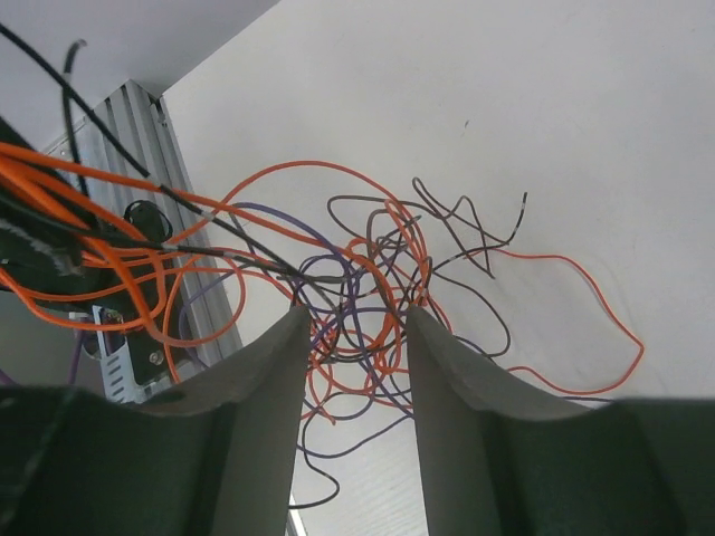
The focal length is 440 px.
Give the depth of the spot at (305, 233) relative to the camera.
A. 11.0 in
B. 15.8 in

B

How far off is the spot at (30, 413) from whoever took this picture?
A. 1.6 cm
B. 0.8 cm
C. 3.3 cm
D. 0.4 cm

C

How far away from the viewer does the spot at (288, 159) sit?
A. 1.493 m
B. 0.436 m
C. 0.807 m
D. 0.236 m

B

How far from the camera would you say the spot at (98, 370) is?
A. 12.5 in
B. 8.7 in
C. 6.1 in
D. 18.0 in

D

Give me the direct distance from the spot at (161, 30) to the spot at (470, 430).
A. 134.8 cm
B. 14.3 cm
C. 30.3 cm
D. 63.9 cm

D

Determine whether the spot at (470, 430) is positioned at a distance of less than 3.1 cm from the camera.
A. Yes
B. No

B

